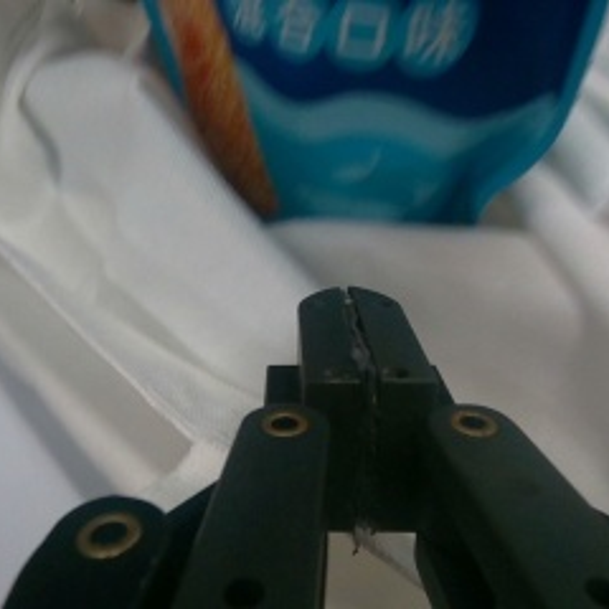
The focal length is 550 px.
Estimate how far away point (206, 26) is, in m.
0.14
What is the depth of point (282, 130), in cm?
14.6
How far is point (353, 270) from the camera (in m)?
0.15
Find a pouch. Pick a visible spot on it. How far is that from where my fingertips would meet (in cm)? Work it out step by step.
Where the fingertips would meet: at (342, 336), depth ≈ 11.2 cm
Pouch: at (397, 87), depth ≈ 12.3 cm
Ahead = object depth − fingertip depth = 12.3 − 11.2 = 1.1 cm
Right of the fingertips ≈ 1.3 cm
Down from the fingertips ≈ -5.5 cm
Straight-line distance = √(ahead² + right² + down²) = √(1.1² + 1.3² + (-5.5)²) = 5.8 cm
